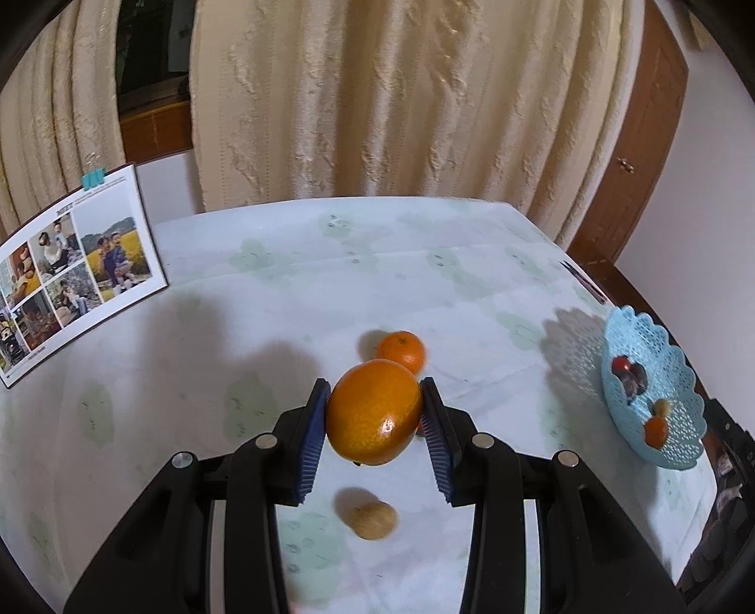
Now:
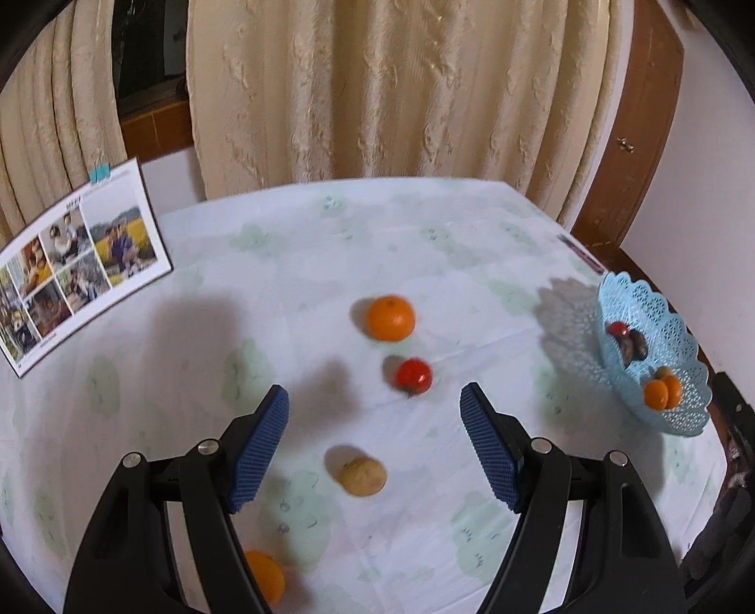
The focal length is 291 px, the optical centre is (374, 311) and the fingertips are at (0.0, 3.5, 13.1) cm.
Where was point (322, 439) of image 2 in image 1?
[331, 481]
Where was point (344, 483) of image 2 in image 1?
[354, 526]
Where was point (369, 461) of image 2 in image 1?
[379, 505]
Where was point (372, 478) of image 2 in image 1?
[382, 522]
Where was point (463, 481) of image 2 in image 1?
[469, 519]
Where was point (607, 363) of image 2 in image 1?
[608, 398]
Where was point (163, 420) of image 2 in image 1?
[161, 453]
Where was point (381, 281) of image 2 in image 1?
[389, 312]
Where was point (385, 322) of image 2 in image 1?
[396, 359]
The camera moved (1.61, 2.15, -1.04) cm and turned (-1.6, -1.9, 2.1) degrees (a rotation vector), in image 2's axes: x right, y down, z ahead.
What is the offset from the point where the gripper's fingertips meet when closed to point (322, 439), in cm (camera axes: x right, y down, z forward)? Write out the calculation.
In image 1: (331, 481)
Lens distortion: too large to triangulate
Estimated depth ≈ 17.8 cm
Right of the camera ≈ -3.4 cm
Down from the camera ≈ 8.5 cm
From the fingertips = (right, down, depth) − fingertips = (-3.4, 8.5, 17.8) − (0.0, 3.5, 13.1) = (-3.4, 5.0, 4.7) cm
Would the fingertips close on that exact spot? no
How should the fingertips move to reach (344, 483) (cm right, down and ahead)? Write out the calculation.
In image 1: (354, 526)
Lens distortion: too large to triangulate
Estimated depth ≈ 14.6 cm
Right of the camera ≈ -1.7 cm
Down from the camera ≈ 9.9 cm
From the fingertips = (right, down, depth) − fingertips = (-1.7, 9.9, 14.6) − (0.0, 3.5, 13.1) = (-1.7, 6.4, 1.5) cm
Would the fingertips close on that exact spot? no
